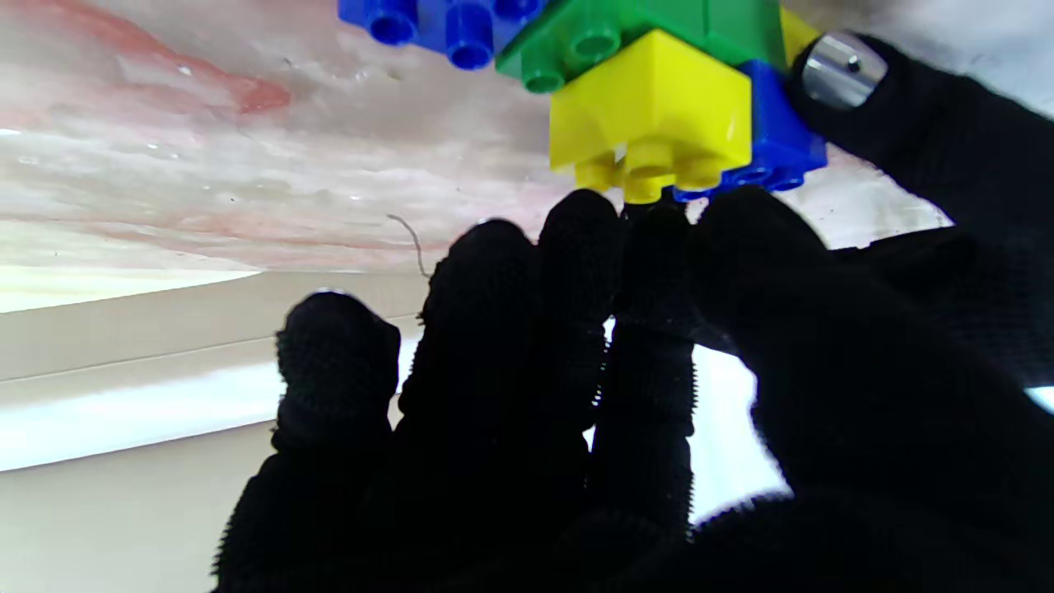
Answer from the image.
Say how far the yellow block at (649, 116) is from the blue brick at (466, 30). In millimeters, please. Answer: About 37 mm
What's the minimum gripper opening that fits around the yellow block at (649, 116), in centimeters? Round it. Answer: About 4 cm
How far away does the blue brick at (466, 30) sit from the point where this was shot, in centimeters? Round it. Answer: About 8 cm
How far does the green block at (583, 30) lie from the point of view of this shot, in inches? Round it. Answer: About 3 in
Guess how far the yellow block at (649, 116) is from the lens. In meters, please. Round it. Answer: About 0.08 m
